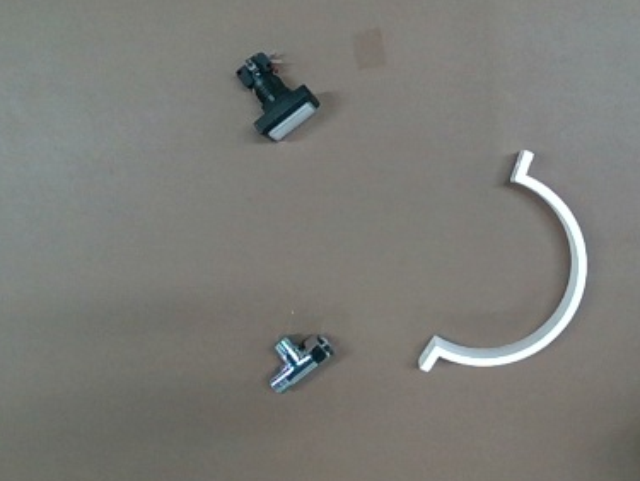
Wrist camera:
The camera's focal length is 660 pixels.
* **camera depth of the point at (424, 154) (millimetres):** 530
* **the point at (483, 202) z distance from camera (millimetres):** 528
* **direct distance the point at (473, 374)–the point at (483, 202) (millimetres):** 144
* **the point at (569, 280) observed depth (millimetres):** 522
